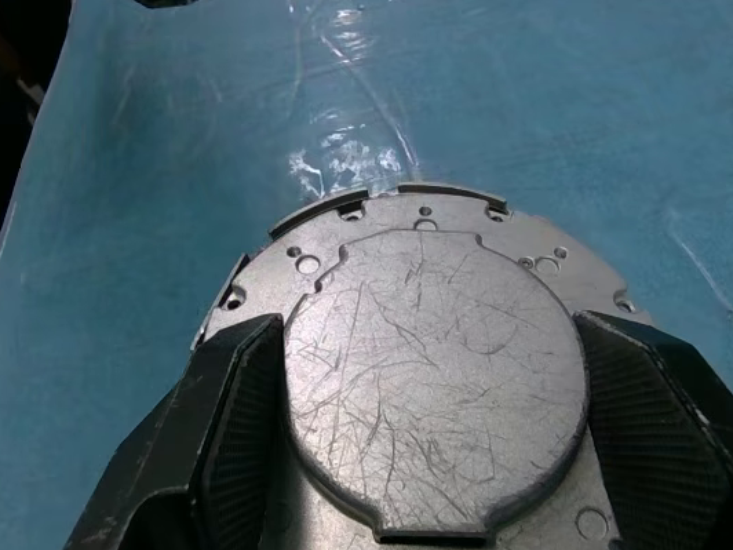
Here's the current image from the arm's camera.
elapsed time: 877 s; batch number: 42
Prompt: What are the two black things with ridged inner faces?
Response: Gripper fingers

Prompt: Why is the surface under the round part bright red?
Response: It isn't red; it's blue.

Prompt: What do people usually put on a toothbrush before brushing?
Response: Toothpaste

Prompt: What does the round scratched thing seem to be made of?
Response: It seems to be made of a dull silver metal.

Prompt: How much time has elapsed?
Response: 877 s

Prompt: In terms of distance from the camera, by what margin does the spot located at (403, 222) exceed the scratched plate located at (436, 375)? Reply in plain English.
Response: The additional distance from the camera to the spot located at (403, 222), beyond the scratched plate located at (436, 375), is 0.026 m.

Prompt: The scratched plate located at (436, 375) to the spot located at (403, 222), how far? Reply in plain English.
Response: Taking depth into account, the scratched plate located at (436, 375) and the spot located at (403, 222) are 0.038 m apart.

